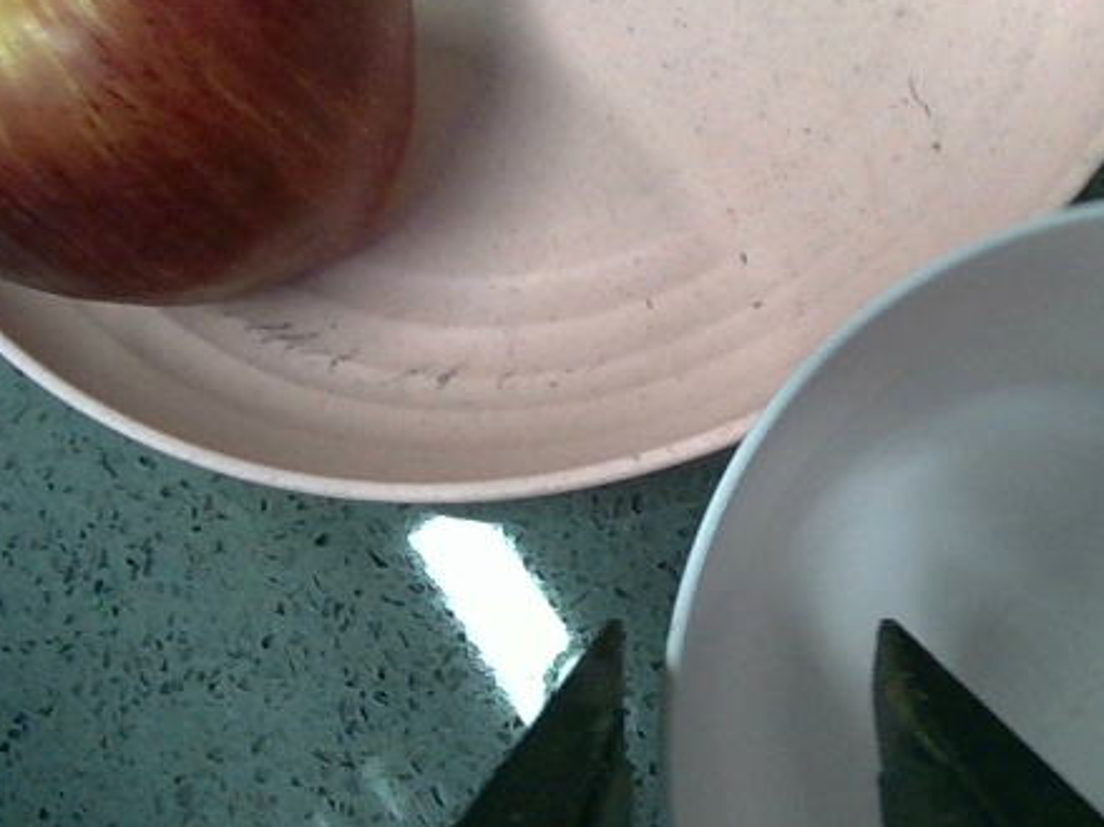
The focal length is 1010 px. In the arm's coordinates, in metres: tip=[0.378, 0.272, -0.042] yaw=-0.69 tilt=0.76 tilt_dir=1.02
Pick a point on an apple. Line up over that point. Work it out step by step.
Apple: at (129, 43)
Where the gripper would land: (728, 646)
Error right in the picture: about -0.061 m
Error up in the picture: about 0.060 m
Picture right, in the arm's axes = (cos(yaw), sin(yaw)) = (cos(-0.69), sin(-0.69)) = (0.771, -0.637)
Picture up, in the arm's axes = (-sin(yaw), cos(yaw)) = (0.637, 0.771)
Move = error right * picture right + error up * picture up = -0.061 * (0.771, -0.637) + 0.060 * (0.637, 0.771) = (-0.009, 0.085) m
New position = tip + move = (0.378, 0.272) + (-0.009, 0.085) = (0.369, 0.357) m
Distance to move = sqrt((-0.009)^2 + 0.085^2) = 0.085 m
Lined up before the move (within 0.02 m)? 0.085 >= 0.02, so no
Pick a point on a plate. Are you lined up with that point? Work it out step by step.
Plate: at (755, 59)
Where the gripper would land: (728, 646)
Error right in the picture: about 0.003 m
Error up in the picture: about 0.097 m
Picture right, in the arm's axes = (cos(yaw), sin(yaw)) = (cos(-0.69), sin(-0.69)) = (0.771, -0.637)
Picture up, in the arm's axes = (-sin(yaw), cos(yaw)) = (0.637, 0.771)
Move = error right * picture right + error up * picture up = 0.003 * (0.771, -0.637) + 0.097 * (0.637, 0.771) = (0.064, 0.073) m
New position = tip + move = (0.378, 0.272) + (0.064, 0.073) = (0.442, 0.345) m
Distance to move = sqrt(0.064^2 + 0.073^2) = 0.097 m
Lined up (within 0.02 m)? 0.097 >= 0.02, so no
